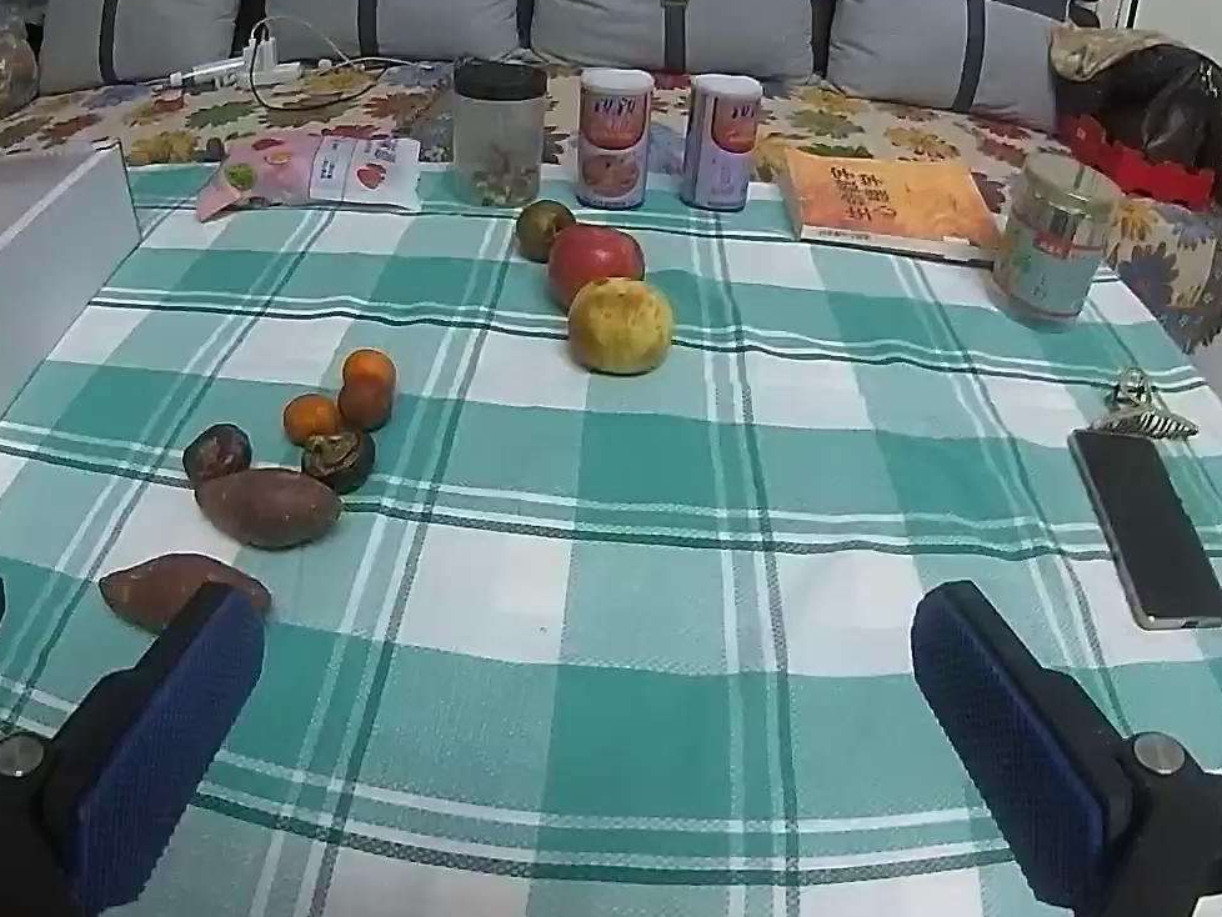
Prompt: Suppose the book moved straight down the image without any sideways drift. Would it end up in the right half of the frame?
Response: yes

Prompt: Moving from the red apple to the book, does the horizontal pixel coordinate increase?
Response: yes

